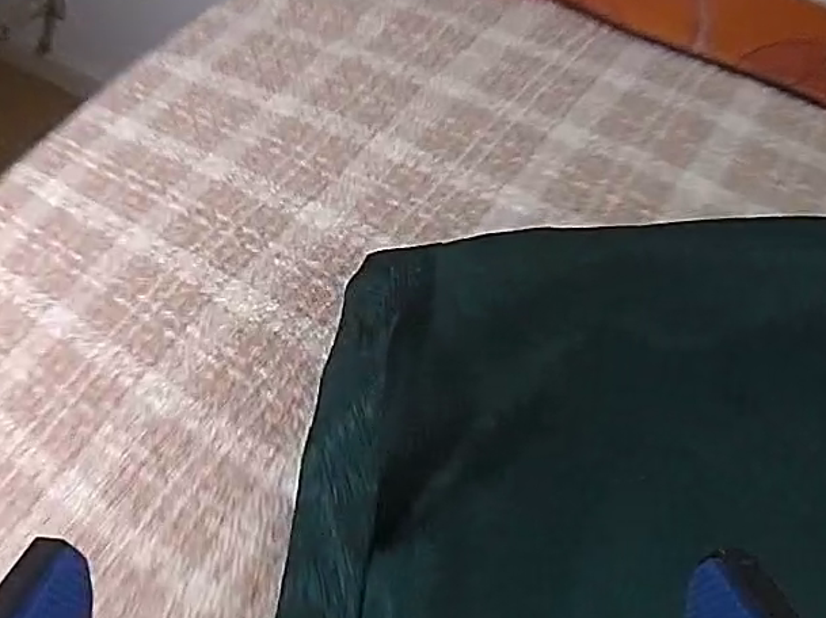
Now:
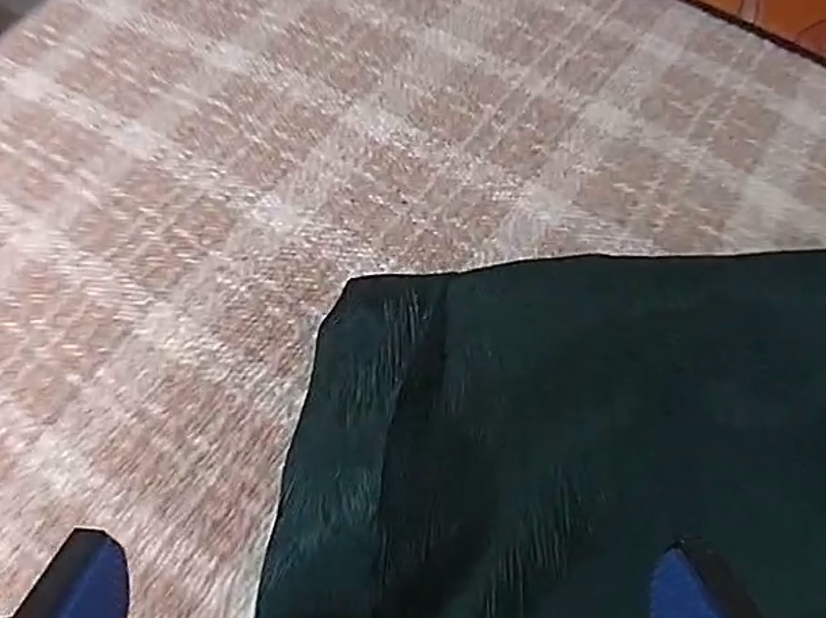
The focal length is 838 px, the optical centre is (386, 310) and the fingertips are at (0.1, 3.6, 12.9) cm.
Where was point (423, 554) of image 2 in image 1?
[416, 442]
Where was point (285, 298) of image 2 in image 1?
[324, 273]
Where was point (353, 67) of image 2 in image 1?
[375, 107]
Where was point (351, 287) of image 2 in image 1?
[369, 260]
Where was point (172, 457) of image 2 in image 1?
[243, 382]
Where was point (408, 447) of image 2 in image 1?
[405, 362]
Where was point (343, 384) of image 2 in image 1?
[360, 325]
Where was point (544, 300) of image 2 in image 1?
[507, 258]
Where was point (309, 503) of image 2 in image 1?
[339, 404]
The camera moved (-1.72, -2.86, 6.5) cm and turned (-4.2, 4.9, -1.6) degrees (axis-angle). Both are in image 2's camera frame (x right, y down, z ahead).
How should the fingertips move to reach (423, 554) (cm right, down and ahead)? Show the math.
Match in image 1: (416, 442)
Lens distortion: small
Without the rotation = (416, 442) rotated by (4.2, -4.9, 1.6) degrees = (341, 379)
Disparity in y = 379 - 554 = -175 px
Pixels from centre = 379 - 310 = 69 px
Depth = (focal length × move down - pixels from centre × move ahead) / disparity = (838 × (-2.86) - 69 × 6.5) / (-175) = (-2396.68 - 448.5) / (-175) = -2845.18 / (-175) = 16.3 cm
Right of the camera ≈ 0.8 cm
Down from the camera ≈ 4.9 cm
Offset = (right, down, depth) - fingertips = (0.8, 4.9, 16.3) - (0.1, 3.6, 12.9) = (0.7, 1.3, 3.4) cm
Between the fingers? no
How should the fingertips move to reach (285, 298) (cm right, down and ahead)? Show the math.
Match in image 1: (324, 273)
Lens distortion: small
Without the rotation = (324, 273) rotated by (4.2, -4.9, 1.6) degrees = (253, 208)
Disparity in y = 208 - 298 = -90 px
Pixels from centre = 208 - 310 = -102 px
Depth = (focal length × move down - pixels from centre × move ahead) / disparity = (838 × (-2.86) - (-102) × 6.5) / (-90) = (-2396.68 - (-663)) / (-90) = -1733.68 / (-90) = 19.3 cm
Right of the camera = (x - centre x) × depth / focal length = (285 - 386) × 19.3 / 838 = -2.3 cm
Down from the camera = (y - centre y) × depth / focal length = (298 - 310) × 19.3 / 838 = -0.3 cm
Offset = (right, down, depth) - fingertips = (-2.3, -0.3, 19.3) - (0.1, 3.6, 12.9) = (-2.4, -3.9, 6.4) cm
Between the fingers? no
